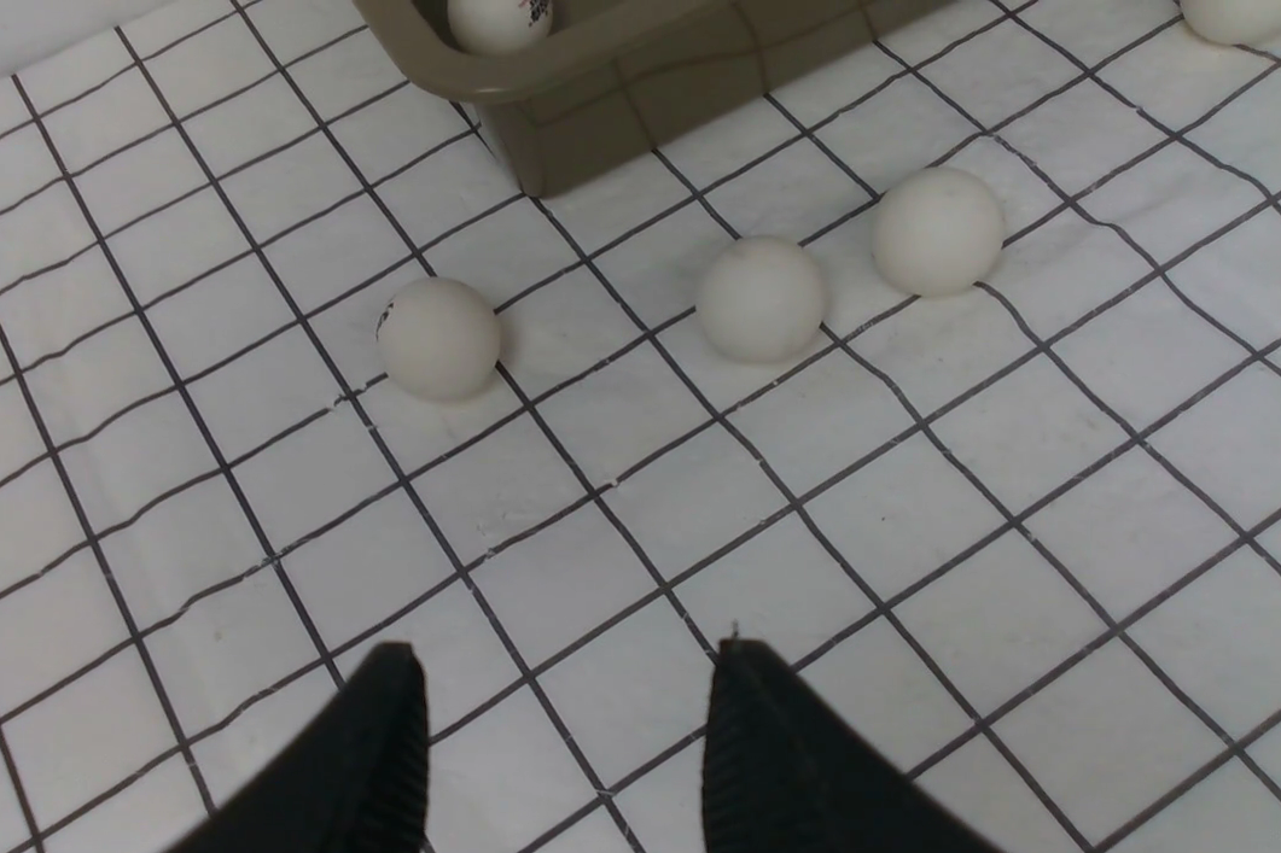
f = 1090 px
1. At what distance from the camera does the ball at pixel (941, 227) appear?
Around 33.9 cm.
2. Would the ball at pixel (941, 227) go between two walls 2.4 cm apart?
No.
